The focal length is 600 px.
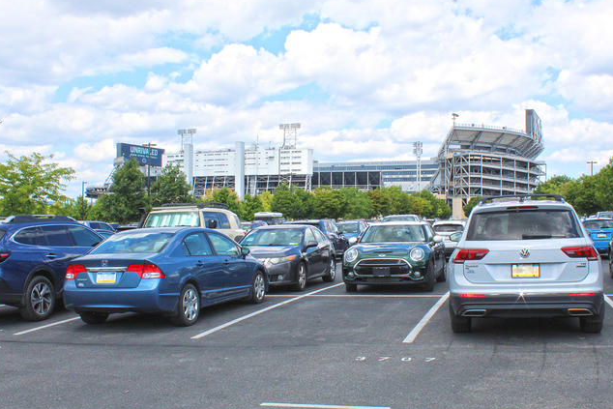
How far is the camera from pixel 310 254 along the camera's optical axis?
46.4 feet

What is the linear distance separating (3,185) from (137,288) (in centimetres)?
2681

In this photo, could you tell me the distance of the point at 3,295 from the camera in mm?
9090

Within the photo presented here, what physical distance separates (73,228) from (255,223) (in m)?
21.1

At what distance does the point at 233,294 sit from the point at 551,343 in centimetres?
532

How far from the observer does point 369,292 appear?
42.0 feet

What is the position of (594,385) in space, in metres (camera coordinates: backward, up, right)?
(-5.30, -1.60, 2.54)

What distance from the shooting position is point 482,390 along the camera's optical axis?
5242 mm

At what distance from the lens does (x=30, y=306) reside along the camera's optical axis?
9.57 m

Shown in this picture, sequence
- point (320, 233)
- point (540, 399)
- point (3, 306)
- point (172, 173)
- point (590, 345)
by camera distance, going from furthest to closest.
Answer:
point (172, 173) → point (320, 233) → point (3, 306) → point (590, 345) → point (540, 399)

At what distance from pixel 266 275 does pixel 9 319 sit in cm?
455

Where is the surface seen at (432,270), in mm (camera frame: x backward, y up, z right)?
(-12583, -1375, 2636)

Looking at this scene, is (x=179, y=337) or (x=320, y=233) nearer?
(x=179, y=337)

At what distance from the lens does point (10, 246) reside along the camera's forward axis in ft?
30.9

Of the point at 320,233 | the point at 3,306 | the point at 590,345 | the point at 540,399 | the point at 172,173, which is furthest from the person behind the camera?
the point at 172,173

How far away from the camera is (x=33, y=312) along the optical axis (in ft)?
31.6

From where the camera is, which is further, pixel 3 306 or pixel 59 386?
pixel 3 306

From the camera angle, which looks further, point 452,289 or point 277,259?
point 277,259

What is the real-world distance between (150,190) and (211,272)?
2093 inches

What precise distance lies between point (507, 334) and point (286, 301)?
4.90m

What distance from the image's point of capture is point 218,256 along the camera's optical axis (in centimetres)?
1022

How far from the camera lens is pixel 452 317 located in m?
7.69

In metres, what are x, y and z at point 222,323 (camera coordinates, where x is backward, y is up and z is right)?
(-9.25, -1.82, -1.28)
